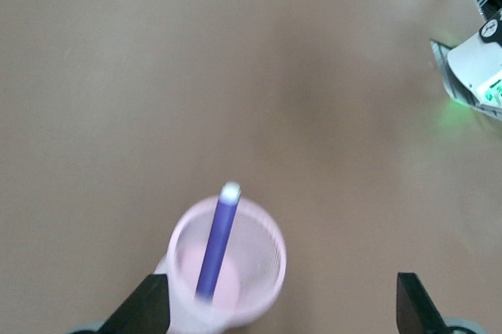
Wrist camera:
side offset from the jaws to the purple pen @ (231, 191) (centimeters; count right as positive):
-4.5
vertical error from the gripper axis to the purple pen @ (231, 191), wrist view (centimeters; positive means down):
-1.3
the purple pen @ (231, 191) forward separation from the jaw tips along the gripper's axis (centimeters):
11.1
